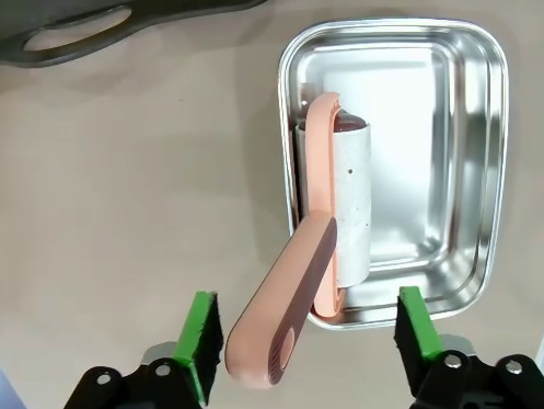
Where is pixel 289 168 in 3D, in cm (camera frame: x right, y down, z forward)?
(0.9, -1.9, 20.8)

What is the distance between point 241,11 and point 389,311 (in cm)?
21.7

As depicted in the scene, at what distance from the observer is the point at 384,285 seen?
275 mm

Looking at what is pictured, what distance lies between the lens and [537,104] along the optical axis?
24.0 centimetres

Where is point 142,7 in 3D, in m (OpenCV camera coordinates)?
(-0.082, -0.121, 0.217)

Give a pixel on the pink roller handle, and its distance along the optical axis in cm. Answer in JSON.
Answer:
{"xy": [287, 302], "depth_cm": 14.3}

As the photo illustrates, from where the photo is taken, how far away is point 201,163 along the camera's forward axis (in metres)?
0.266

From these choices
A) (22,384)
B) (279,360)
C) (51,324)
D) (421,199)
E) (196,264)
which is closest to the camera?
(279,360)

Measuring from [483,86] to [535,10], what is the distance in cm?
9.3

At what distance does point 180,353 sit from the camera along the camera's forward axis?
106 millimetres

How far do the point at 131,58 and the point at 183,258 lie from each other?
0.148 m

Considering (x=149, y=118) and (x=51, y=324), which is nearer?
(x=149, y=118)

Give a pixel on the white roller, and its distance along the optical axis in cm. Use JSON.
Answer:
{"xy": [349, 203], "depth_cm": 22.2}

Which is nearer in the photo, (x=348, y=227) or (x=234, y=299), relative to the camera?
(x=348, y=227)

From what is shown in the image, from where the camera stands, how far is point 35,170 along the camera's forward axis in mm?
270

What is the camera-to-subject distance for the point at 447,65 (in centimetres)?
23.1

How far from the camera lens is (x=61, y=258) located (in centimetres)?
29.8

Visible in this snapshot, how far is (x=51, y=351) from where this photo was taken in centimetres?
33.9

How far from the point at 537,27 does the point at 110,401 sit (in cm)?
31.9

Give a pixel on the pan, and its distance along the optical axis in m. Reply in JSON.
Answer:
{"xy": [467, 147], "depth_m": 0.235}
